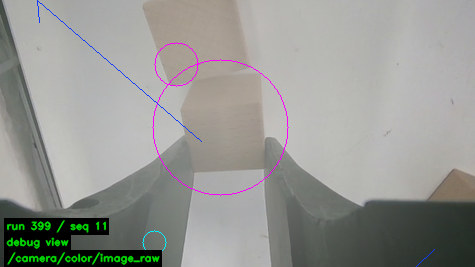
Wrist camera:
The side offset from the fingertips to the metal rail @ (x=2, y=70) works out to 98 mm left.
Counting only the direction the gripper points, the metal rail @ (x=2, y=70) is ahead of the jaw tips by 19 mm.
